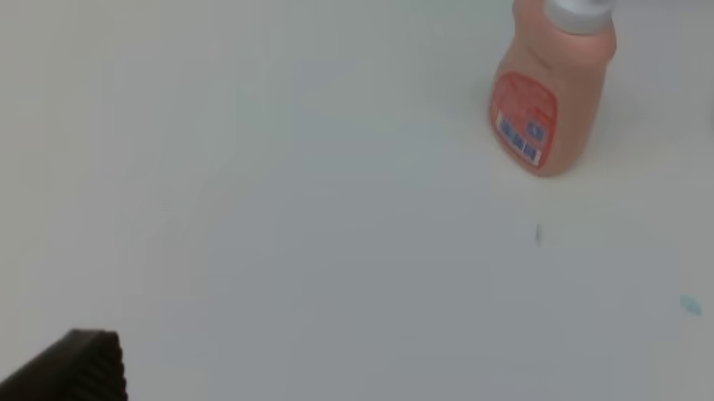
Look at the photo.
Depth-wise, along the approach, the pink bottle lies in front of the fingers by 24.2 cm.
